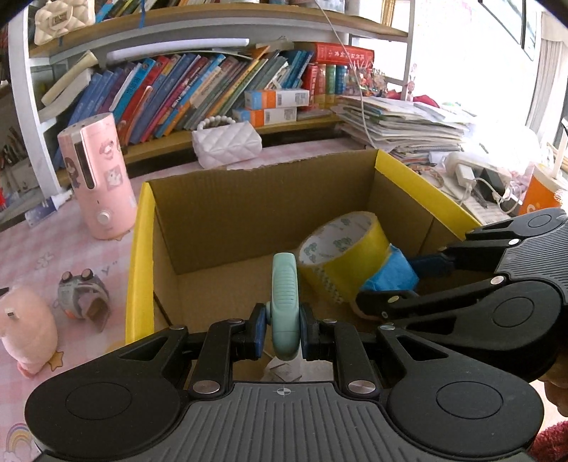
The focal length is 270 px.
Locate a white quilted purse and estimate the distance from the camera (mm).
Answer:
(227, 142), 457 mm

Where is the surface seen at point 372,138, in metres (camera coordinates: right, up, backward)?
(0.177, 0.218, -0.488)

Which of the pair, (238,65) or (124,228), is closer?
(124,228)

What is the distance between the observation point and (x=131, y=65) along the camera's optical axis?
383 mm

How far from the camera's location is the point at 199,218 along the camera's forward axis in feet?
0.78

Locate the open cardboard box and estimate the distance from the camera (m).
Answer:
[248, 199], 0.244 m

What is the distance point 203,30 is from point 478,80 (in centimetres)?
172.8

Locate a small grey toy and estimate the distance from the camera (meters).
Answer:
[83,293], 0.204 meters

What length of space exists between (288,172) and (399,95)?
2.206ft

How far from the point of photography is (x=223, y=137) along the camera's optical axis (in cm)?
46.2

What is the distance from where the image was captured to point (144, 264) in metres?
0.15

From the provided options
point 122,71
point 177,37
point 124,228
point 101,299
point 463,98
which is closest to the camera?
point 101,299

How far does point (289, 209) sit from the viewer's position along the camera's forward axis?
26.9cm

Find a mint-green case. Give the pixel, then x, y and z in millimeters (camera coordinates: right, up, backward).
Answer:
(284, 302), at (0, -30, -139)

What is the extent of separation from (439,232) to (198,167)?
0.43 meters

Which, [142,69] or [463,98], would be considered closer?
[142,69]

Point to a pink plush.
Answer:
(24, 332)

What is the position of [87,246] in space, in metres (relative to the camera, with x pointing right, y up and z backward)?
(-0.285, -0.002, -0.306)

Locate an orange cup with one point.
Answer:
(541, 194)

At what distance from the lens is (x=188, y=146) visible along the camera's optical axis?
19.90 inches

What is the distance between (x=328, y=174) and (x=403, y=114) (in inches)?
12.92

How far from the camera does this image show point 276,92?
52.7cm

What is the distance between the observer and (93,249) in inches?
11.94
